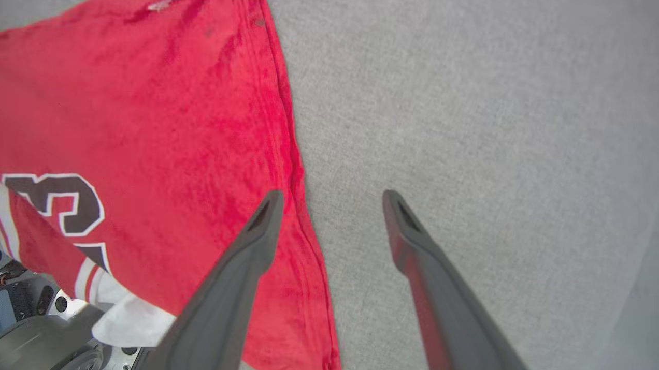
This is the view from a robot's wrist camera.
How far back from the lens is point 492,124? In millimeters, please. 190
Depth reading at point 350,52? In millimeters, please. 190
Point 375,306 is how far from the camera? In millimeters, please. 194
